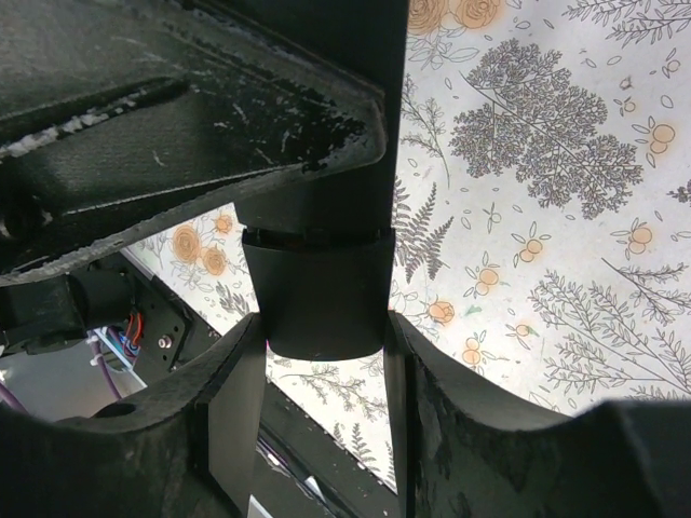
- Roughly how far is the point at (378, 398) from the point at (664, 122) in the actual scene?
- ~0.275 m
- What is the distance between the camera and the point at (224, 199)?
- ~0.090 m
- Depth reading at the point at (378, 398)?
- ~0.387 m
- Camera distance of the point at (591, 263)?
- ~0.304 m
